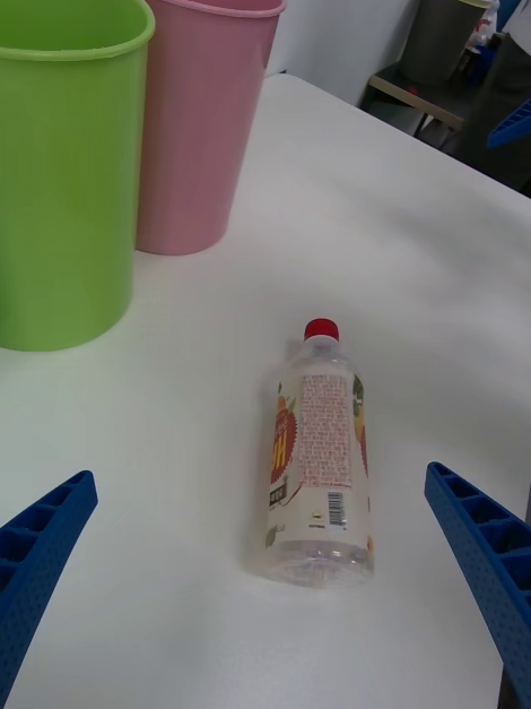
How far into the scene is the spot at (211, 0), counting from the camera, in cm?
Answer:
About 40.6 centimeters
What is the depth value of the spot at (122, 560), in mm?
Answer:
About 283 millimeters
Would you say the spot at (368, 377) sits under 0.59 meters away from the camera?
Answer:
Yes
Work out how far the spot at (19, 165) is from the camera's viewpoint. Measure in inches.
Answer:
About 9.2 inches
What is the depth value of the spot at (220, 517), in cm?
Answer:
About 31.4 centimeters
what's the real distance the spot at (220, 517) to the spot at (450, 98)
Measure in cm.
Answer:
About 153.1 centimeters
